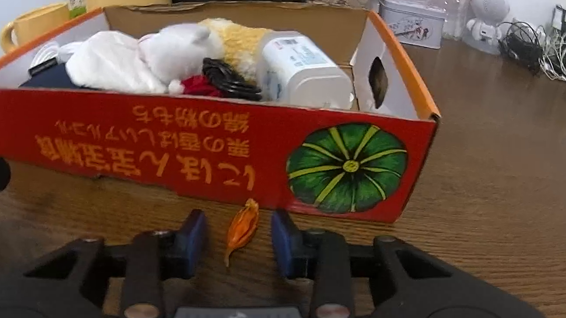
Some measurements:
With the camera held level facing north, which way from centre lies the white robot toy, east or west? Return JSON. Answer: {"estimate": "east"}
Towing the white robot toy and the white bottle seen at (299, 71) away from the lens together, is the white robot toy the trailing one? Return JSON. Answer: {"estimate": "no"}
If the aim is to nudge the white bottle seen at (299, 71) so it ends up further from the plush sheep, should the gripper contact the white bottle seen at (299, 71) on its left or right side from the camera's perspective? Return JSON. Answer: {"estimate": "left"}
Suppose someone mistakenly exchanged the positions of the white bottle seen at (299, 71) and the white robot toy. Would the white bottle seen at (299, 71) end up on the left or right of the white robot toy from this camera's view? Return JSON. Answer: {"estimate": "right"}
